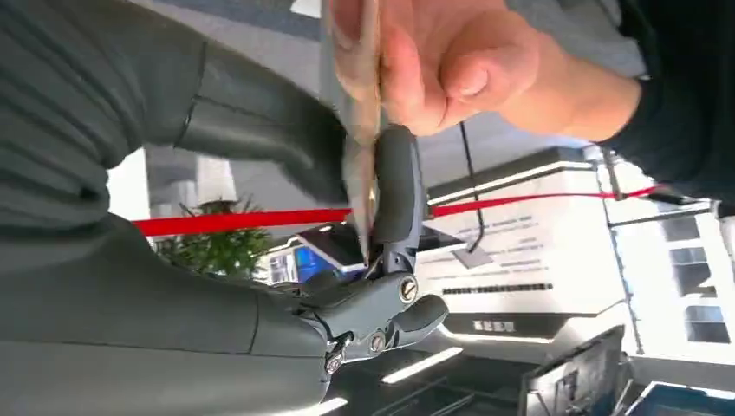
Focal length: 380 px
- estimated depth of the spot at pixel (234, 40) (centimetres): 163.9
